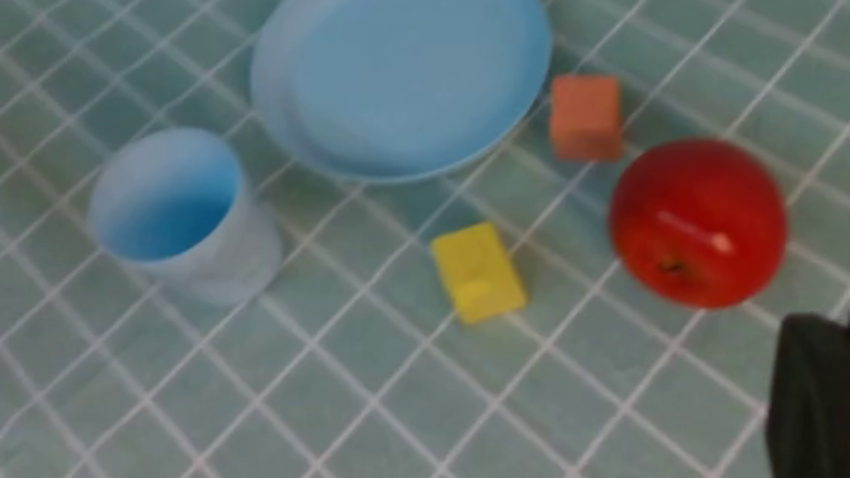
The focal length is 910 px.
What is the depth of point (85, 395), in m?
0.481
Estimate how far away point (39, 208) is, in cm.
55.0
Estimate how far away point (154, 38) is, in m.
0.613
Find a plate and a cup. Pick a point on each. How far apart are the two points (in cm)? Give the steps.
Plate: pixel (400, 55), depth ≈ 56.7 cm
Cup: pixel (183, 216), depth ≈ 48.8 cm
Offset across the image ≈ 14.3 cm
Depth offset = 56.7 - 48.8 = 7.9 cm
Straight-line distance = √(offset across the image² + depth offset²) = √(14.3² + 7.9²) = 16.3 cm
